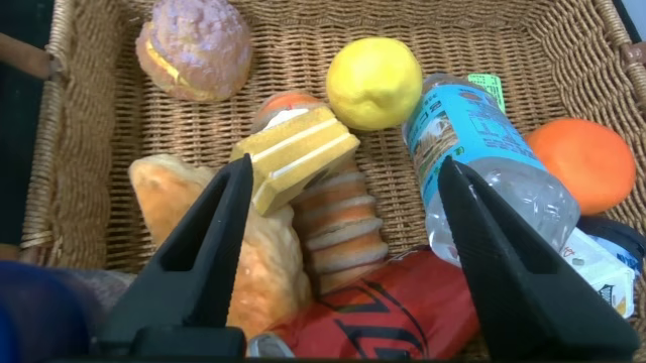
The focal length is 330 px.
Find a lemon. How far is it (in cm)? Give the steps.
Position in the image: (373, 83)
Edges: (326, 84), (421, 84)
Span in the image = 421 - 326 = 95 px
Physical span ≈ 6.3 cm
Distance from the camera = focal length × physical span / span in the image = 330 × 6.3 / 95 = 21.9 cm
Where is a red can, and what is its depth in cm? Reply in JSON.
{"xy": [393, 318], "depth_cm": 14.2}
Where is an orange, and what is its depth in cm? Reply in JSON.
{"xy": [584, 164], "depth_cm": 22.0}
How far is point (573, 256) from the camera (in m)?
0.18
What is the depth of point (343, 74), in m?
0.21
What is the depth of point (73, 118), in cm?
19.0
